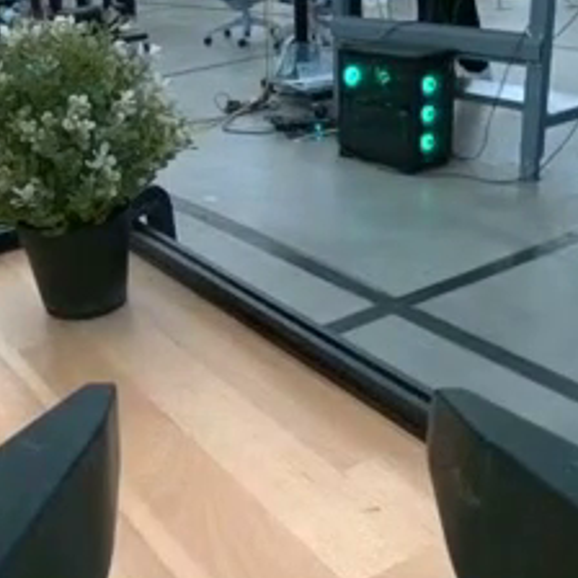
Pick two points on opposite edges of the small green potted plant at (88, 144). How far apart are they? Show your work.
Physical size ≈ 14.5 cm
Edge pixels: (8, 223), (156, 79)
Size in the image = √((156 - 8)² + (223 - 79)²) = 206 px
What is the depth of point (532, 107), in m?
3.453
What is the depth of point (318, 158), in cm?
415.1
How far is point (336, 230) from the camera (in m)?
3.210
